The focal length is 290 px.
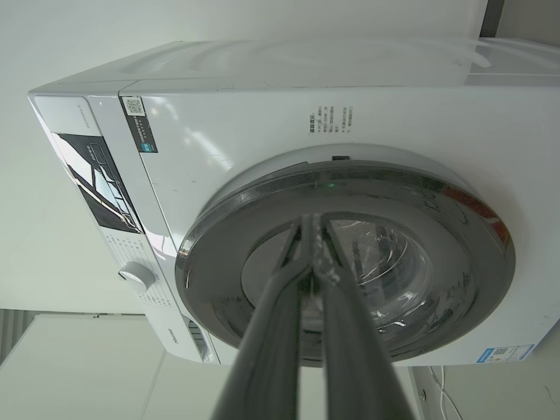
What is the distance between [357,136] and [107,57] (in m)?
0.841

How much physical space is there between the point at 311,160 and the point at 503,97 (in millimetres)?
230

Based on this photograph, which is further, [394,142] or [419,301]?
[419,301]

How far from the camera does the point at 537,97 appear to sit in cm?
29.2

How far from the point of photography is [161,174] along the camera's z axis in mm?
401

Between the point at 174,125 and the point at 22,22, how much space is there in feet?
2.542

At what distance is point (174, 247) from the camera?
1.569 ft

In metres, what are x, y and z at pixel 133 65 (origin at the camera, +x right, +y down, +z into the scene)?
(-0.229, -0.227, 0.464)

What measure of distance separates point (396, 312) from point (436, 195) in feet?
0.961

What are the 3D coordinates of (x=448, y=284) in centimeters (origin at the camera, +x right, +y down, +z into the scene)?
(26.2, 11.6, 42.2)

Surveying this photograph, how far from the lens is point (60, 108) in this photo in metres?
0.378

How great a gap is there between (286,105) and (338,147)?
0.078m

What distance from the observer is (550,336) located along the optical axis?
540 mm

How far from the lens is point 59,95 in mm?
366

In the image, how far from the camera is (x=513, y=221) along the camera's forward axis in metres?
0.384

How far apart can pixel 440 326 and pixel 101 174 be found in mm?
593

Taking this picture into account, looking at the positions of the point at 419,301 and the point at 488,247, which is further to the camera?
the point at 419,301

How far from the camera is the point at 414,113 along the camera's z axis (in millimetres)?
313

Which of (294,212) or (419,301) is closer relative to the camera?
(294,212)

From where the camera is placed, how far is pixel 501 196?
1.193 feet

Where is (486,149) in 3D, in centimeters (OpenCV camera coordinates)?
(25.5, -7.5, 32.9)
